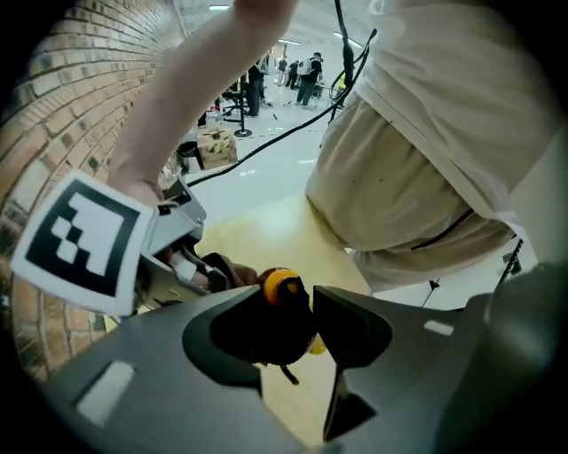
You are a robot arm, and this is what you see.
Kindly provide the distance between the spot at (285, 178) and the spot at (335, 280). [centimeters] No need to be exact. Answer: Approx. 136 cm.
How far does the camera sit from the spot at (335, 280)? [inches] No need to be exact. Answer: Approx. 10 in.
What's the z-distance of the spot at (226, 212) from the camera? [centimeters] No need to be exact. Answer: Approx. 114 cm.
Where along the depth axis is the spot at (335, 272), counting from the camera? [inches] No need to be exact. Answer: Approx. 10 in.
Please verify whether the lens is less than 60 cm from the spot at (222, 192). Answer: No.
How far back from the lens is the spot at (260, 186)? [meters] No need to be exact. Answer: Approx. 1.34 m.
